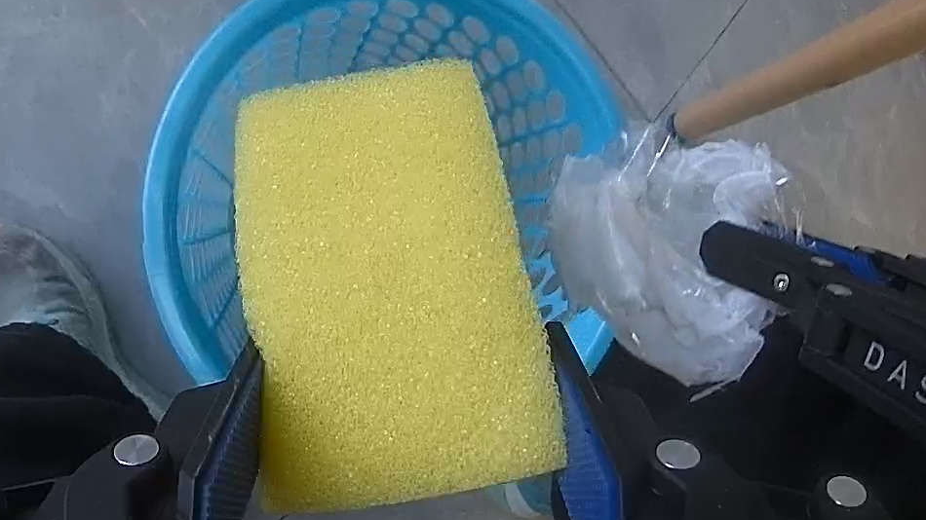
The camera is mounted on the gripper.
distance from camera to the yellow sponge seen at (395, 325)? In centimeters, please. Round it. Roughly 11cm.
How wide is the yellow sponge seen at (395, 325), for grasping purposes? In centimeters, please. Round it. Roughly 5cm.
